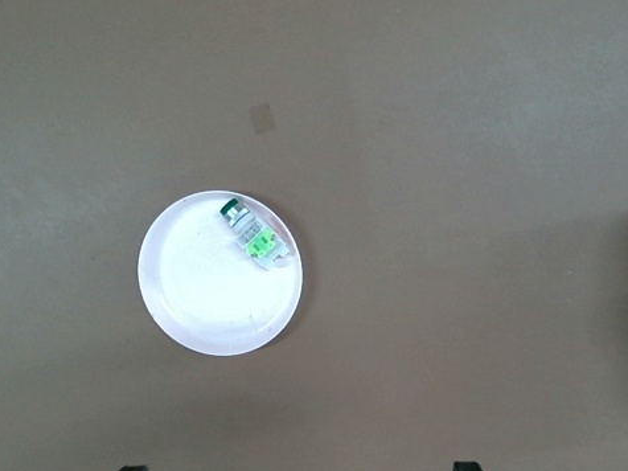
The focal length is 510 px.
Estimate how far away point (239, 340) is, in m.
0.591
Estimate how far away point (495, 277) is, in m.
0.571
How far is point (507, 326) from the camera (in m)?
0.578
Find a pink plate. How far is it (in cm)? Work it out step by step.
Location: (195, 295)
Edges: (138, 273), (302, 273)
Size in pixels = 302 − 138 = 164 px
Real size ≈ 18.6 cm
Depth = focal length × real size ÷ size in pixels = 510 × 18.6 ÷ 164 = 57.8 cm
